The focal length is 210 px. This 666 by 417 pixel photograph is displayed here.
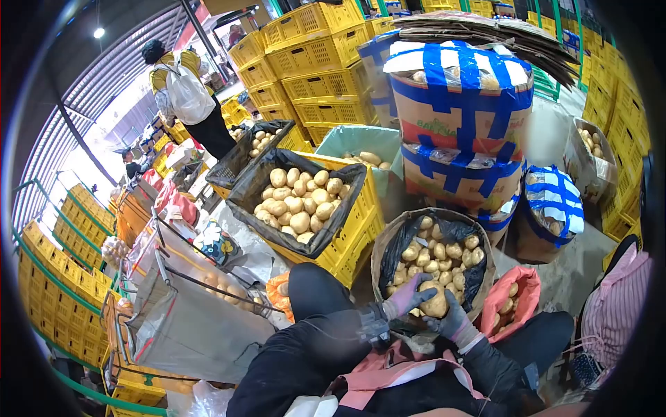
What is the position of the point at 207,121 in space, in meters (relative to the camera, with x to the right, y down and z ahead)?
(-0.954, -0.629, 1.324)

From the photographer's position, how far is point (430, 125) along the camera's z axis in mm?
538

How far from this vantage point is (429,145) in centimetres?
62.5

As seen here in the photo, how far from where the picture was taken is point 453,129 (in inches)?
19.61

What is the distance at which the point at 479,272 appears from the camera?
0.636 metres

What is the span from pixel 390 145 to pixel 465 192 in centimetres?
62.4

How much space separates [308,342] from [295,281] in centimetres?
16.0

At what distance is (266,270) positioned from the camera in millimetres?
1200

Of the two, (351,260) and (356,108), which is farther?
(356,108)

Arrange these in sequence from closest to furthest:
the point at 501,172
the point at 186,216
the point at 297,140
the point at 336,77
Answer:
the point at 501,172 < the point at 336,77 < the point at 297,140 < the point at 186,216

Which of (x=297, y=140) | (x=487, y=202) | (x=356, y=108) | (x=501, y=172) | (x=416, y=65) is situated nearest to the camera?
(x=416, y=65)

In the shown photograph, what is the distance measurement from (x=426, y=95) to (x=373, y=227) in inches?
26.63

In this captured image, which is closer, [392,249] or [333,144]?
[392,249]

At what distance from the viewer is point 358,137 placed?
4.070 ft

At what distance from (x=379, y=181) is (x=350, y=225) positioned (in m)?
0.260

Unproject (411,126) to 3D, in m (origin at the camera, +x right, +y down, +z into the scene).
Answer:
(0.246, -0.248, 0.613)

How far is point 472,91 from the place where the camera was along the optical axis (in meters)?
0.359

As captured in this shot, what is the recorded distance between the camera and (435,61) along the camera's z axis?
0.393 m

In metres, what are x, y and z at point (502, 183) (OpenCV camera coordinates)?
(0.553, -0.071, 0.532)

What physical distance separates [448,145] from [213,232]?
1433 millimetres

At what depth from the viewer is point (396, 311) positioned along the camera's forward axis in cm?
44.5

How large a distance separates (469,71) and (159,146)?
16.713 ft

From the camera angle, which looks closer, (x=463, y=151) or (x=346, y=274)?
(x=463, y=151)
